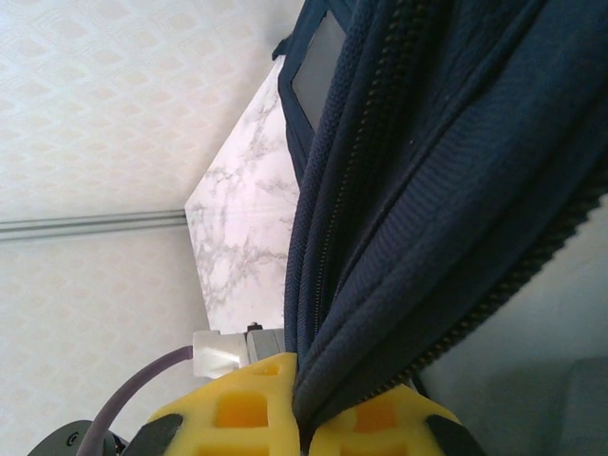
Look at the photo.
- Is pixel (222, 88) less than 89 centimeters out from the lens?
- Yes.
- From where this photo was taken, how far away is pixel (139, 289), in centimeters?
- About 82.5 centimeters.
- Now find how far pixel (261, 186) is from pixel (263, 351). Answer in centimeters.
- About 38.5 centimeters.
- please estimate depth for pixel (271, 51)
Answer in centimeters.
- About 48.5 centimeters.
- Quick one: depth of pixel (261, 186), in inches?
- About 21.5 inches.
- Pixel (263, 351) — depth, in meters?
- About 0.185 meters.
